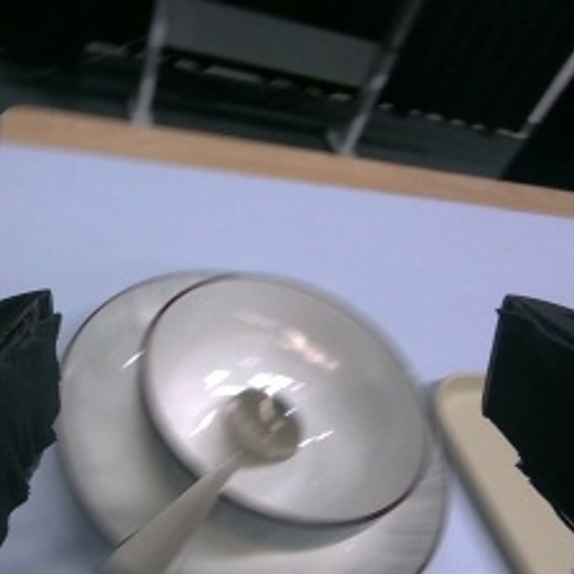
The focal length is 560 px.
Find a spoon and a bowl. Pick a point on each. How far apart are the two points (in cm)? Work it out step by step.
Spoon: at (261, 419), depth ≈ 23.0 cm
Bowl: at (253, 330), depth ≈ 24.8 cm
Gap in the image plane ≈ 3.6 cm
Depth gap = 24.8 - 23.0 = 1.8 cm
Distance = √(gap in the image plane² + depth gap²) = √(3.6² + 1.8²) = 4.0 cm
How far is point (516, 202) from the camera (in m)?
0.63
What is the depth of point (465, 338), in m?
0.38
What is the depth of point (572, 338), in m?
0.08
